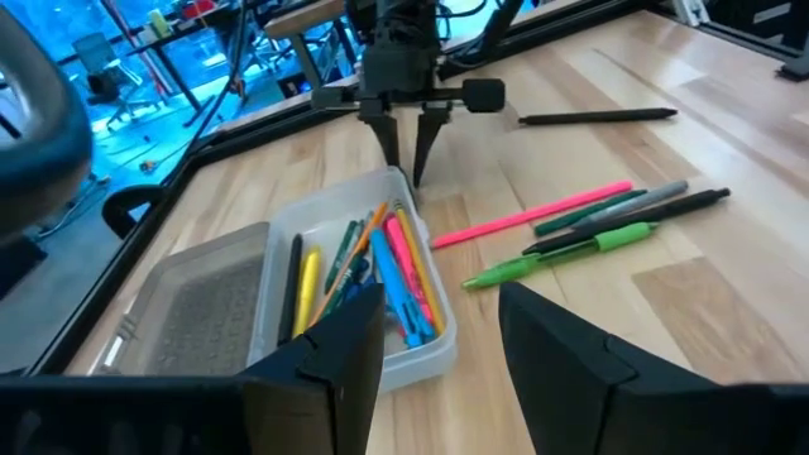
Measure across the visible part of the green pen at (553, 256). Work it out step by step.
Real size ≈ 14.1 cm
Opposite edges: (462, 285), (656, 225)
Size in pixels = √((656 - 462)² + (285 - 225)²) = 203 px
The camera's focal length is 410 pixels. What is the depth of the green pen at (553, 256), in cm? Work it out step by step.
Depth = focal length × real size / size in pixels = 410 × 14.1 / 203 = 28.5 cm
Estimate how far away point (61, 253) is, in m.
2.809
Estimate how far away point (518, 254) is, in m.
0.308
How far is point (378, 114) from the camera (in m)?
0.386
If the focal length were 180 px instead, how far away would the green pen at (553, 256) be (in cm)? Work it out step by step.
Depth = focal length × real size / size in pixels = 180 × 14.1 / 203 = 12.5 cm
